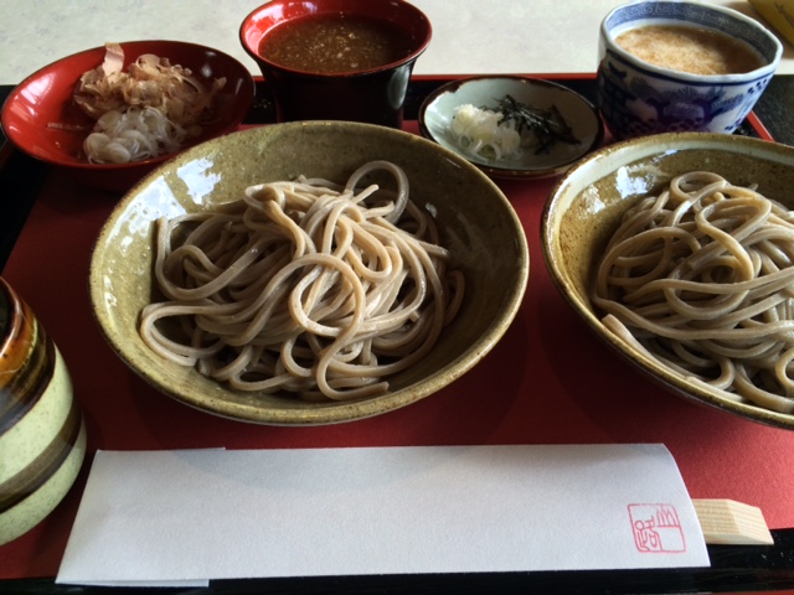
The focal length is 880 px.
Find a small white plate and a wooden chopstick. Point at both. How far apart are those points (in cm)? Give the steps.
Small white plate: pixel (524, 94), depth ~ 43.5 cm
Wooden chopstick: pixel (732, 523), depth ~ 27.8 cm
Offset in the image plane ~ 17.7 cm
Depth offset = 43.5 - 27.8 = 15.7 cm
Distance = sqrt(offset in the image plane**2 + depth offset**2) = sqrt(17.7**2 + 15.7**2) = 23.7 cm
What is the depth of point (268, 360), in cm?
31.6
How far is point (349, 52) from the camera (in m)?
0.41
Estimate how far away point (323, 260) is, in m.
0.32
